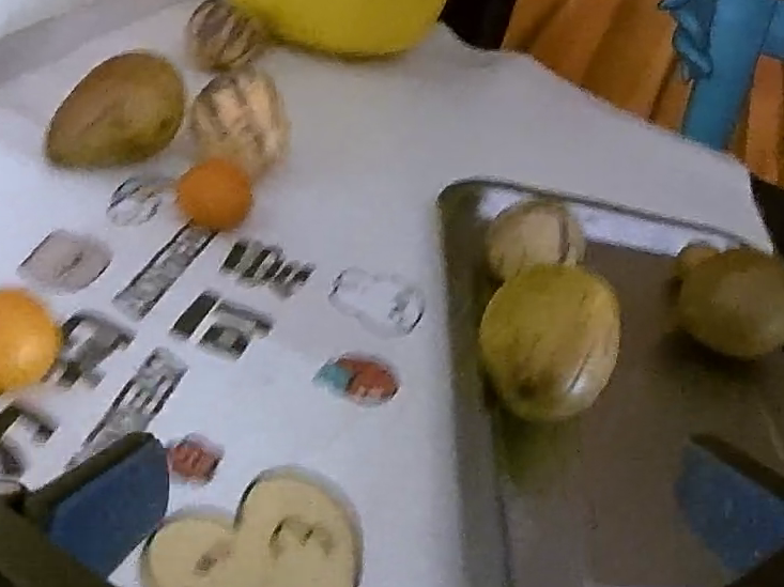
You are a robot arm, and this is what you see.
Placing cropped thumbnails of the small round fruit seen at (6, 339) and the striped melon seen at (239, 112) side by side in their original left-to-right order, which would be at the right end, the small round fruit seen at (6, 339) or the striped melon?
the striped melon
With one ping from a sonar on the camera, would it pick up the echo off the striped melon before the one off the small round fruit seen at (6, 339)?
no
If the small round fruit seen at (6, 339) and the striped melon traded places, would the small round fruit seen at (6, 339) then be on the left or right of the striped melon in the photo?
right
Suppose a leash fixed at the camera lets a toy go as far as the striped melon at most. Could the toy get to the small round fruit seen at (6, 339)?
yes
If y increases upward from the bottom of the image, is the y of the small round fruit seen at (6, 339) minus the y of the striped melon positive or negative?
negative
